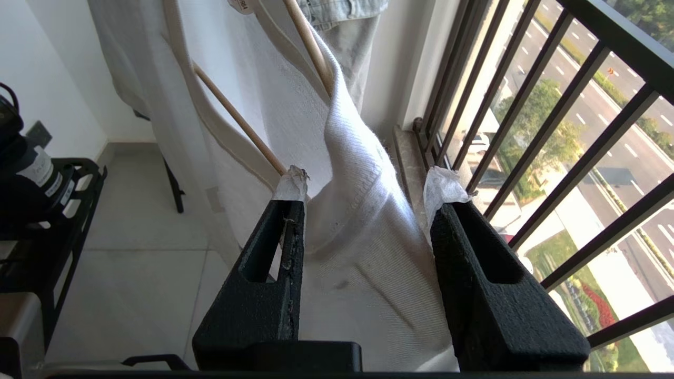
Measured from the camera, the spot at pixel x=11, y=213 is 39.7 cm away.
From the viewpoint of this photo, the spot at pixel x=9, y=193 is 38.2 cm away.
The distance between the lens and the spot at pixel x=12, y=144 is 38.3 cm.
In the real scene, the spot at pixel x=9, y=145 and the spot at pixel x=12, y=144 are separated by 0.3 cm, point to point.
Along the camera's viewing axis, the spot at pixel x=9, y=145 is 38.0 cm out.
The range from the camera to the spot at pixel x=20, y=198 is 38.9 cm.
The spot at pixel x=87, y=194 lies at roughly 44.7 cm from the camera.
